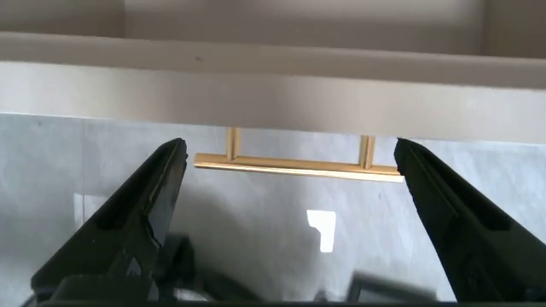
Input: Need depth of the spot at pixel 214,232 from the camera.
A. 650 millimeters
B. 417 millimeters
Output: A
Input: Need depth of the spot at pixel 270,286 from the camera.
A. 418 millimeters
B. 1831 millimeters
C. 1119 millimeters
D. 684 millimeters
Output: D
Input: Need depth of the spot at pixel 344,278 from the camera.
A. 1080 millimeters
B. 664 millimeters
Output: B
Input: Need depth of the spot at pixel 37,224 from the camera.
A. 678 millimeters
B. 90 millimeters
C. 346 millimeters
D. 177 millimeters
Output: A
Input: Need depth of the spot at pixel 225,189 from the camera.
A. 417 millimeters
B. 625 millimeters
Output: B
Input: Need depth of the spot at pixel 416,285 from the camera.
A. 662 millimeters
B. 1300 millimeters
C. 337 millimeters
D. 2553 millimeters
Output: A
